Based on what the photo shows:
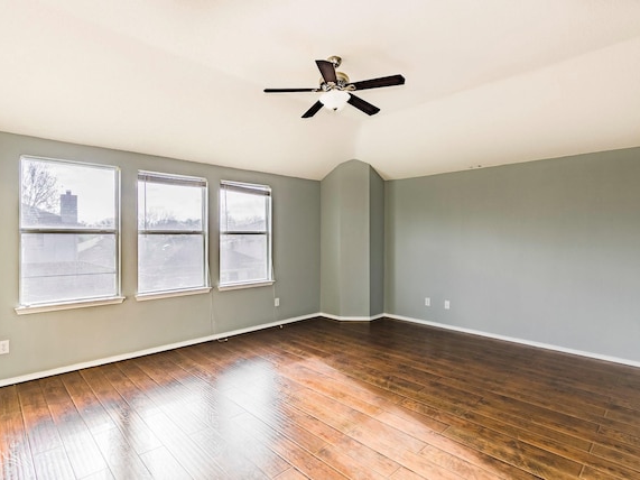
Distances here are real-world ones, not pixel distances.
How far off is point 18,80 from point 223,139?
1.87 m

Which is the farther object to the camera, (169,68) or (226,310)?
(226,310)

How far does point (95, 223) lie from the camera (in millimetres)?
3488

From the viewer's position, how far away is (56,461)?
2.00m

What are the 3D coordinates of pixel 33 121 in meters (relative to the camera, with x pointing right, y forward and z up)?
(-2.59, 2.95, 1.06)

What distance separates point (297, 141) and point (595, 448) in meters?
4.04

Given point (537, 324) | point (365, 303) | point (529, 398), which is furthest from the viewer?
point (365, 303)

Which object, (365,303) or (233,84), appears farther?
(365,303)

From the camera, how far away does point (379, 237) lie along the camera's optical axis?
5582mm

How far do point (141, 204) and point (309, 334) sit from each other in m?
2.71

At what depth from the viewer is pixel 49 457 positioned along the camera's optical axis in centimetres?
203

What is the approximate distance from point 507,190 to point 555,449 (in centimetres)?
322

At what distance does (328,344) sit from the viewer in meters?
4.26

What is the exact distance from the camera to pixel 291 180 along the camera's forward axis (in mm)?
5339

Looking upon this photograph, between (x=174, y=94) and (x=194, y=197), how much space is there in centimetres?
143

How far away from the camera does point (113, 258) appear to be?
11.9 ft

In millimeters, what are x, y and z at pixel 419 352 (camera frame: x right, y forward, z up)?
(1162, 4010, -1322)

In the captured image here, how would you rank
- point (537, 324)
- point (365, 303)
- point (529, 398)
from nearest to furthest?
1. point (529, 398)
2. point (537, 324)
3. point (365, 303)

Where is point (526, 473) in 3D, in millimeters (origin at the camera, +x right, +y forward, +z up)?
(1177, 1982, -1340)

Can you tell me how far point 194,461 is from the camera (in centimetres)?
203

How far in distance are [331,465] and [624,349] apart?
3.67 metres

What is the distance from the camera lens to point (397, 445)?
2.22 metres
